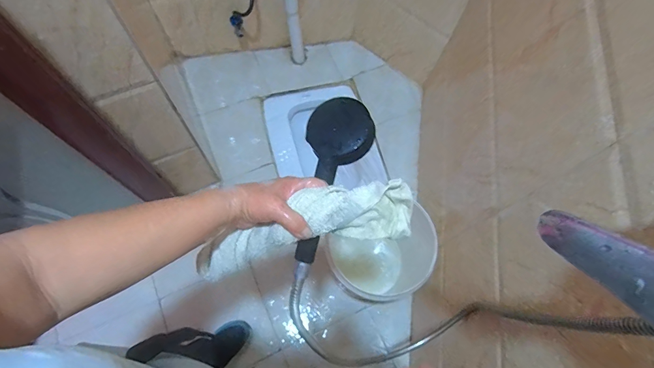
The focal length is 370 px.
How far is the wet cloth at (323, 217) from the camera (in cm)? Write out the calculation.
Opposite edges: (201, 249), (415, 200)
Physical size: about 25.9 cm
Size in pixels = sqrt((415 - 201)^2 + (249 - 200)^2) = 220 px
Distance from the camera = focal length * physical size / size in pixels = 370 * 25.9 / 220 = 43.6 cm
